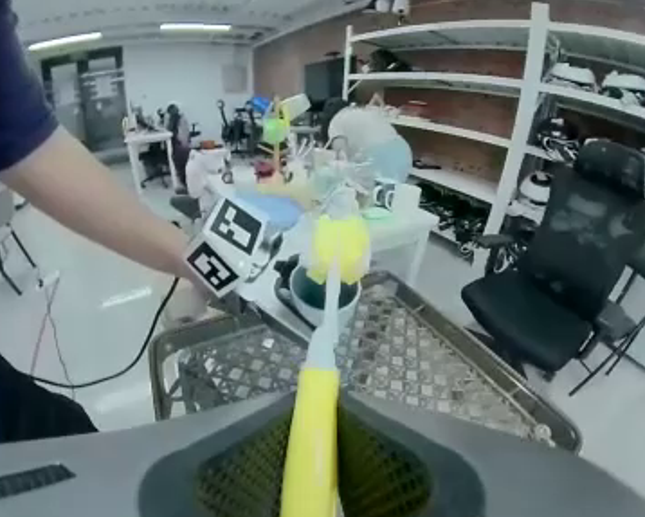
Quick one: depth of the brush handle near (307, 498)? 0.07 m.
Let me know the depth of point (445, 54). 2.17 m.
If I drew a straight line from the brush handle near (307, 498) to point (552, 229), how long would it be? 1.45 m.
